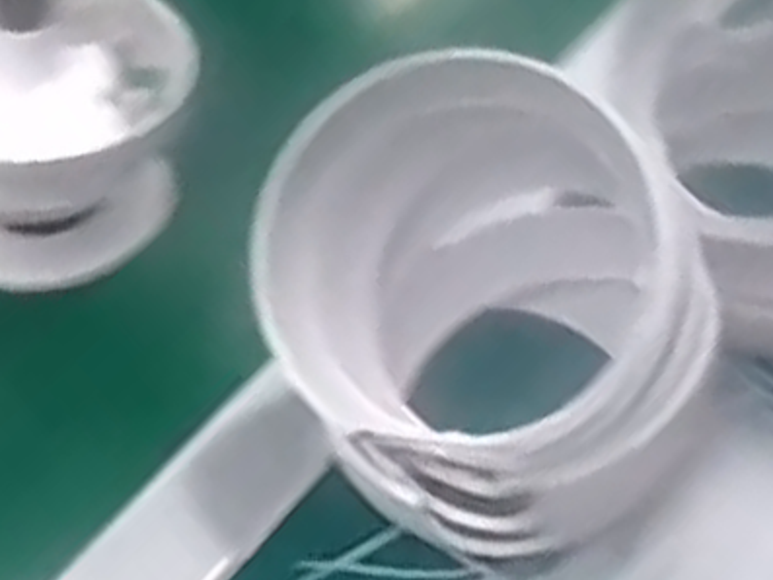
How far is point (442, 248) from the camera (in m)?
0.381
